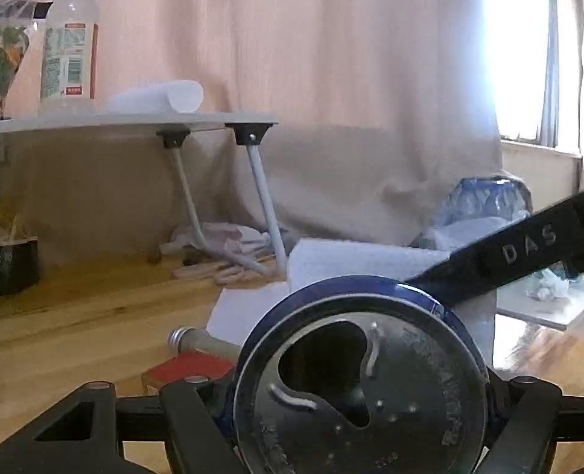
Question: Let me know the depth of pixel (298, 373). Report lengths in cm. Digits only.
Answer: 10.2

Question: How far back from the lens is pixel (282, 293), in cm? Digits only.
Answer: 52.7

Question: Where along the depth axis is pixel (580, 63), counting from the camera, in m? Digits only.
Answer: 1.974

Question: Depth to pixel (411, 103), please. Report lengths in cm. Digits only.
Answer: 99.0

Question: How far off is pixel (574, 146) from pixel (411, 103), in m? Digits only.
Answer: 1.688

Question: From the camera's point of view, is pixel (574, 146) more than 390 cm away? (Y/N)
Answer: N.

